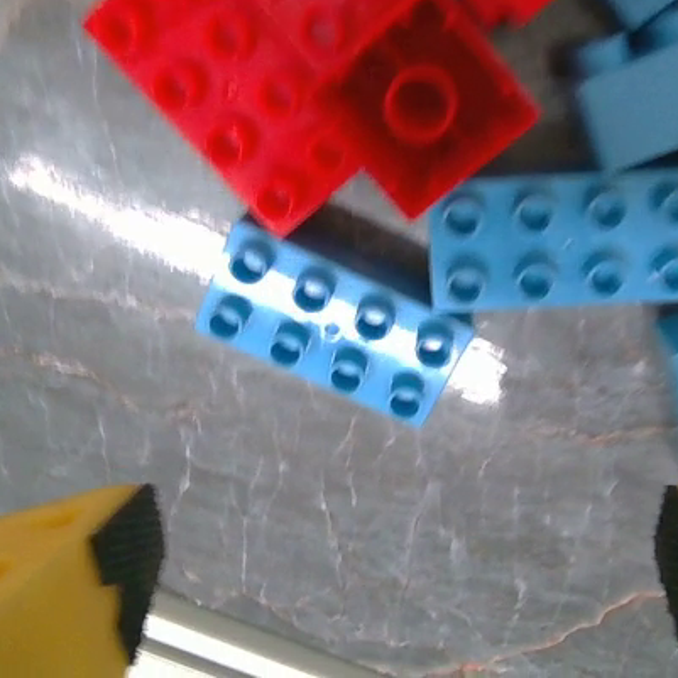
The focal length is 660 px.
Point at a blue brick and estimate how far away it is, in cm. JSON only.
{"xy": [332, 344], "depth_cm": 16.5}
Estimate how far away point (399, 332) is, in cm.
16.2
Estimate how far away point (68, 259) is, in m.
0.18
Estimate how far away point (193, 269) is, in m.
0.18
